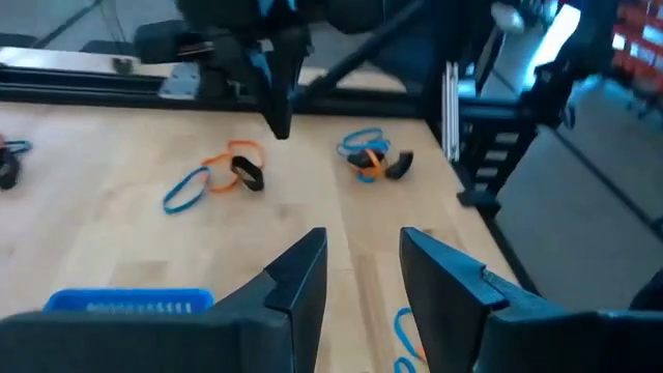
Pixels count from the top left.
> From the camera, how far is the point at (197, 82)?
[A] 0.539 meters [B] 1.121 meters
A
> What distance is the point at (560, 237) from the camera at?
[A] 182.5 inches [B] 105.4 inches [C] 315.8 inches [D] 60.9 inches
D
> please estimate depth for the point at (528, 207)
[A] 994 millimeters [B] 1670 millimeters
B
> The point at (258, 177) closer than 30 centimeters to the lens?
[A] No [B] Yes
A
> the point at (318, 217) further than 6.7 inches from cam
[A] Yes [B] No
A
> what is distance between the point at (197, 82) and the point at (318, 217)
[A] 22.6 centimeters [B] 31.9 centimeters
B
